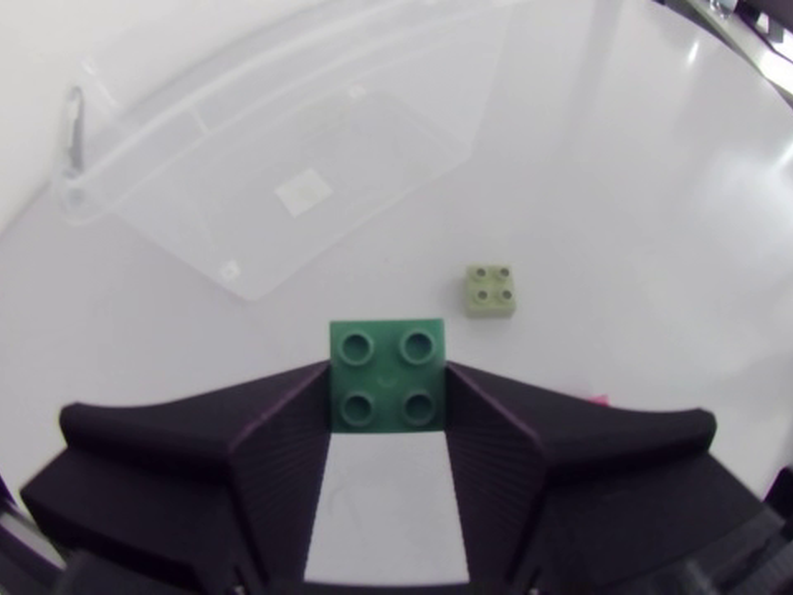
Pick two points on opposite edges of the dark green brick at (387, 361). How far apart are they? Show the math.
True span ≈ 2.9 cm
Edges: (387, 321), (387, 432)
Apparent span = 432 − 321 = 111 px
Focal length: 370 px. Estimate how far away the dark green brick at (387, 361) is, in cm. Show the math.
Depth = focal length × true span ÷ apparent span = 370 × 2.9 ÷ 111 = 9.7 cm
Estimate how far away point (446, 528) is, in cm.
19.0
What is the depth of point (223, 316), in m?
0.27
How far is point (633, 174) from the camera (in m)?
0.29
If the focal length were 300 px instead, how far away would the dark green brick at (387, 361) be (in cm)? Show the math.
Depth = focal length × true span ÷ apparent span = 300 × 2.9 ÷ 111 = 7.8 cm
